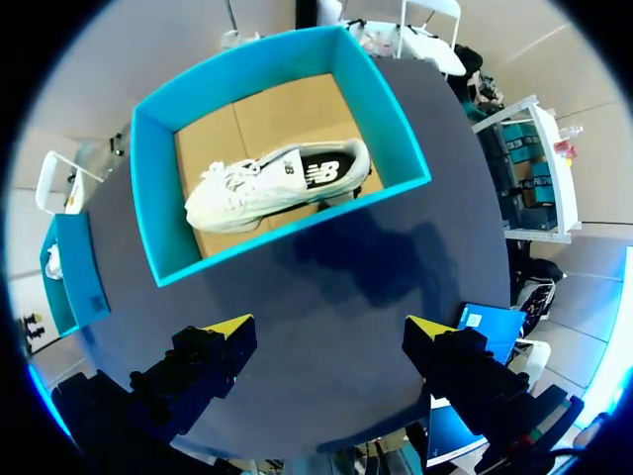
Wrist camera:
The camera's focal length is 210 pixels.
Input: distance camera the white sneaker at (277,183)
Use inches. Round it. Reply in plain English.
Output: Looking through the camera, the white sneaker at (277,183) is about 9 in away.
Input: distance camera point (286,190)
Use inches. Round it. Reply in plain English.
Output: Looking through the camera, point (286,190) is about 9 in away.
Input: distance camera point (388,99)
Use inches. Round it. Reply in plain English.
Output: Looking through the camera, point (388,99) is about 9 in away.
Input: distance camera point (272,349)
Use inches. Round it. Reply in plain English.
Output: Looking through the camera, point (272,349) is about 14 in away.
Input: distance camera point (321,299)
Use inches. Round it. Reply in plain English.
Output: Looking through the camera, point (321,299) is about 14 in away.
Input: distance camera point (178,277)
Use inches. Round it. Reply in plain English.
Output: Looking through the camera, point (178,277) is about 8 in away.
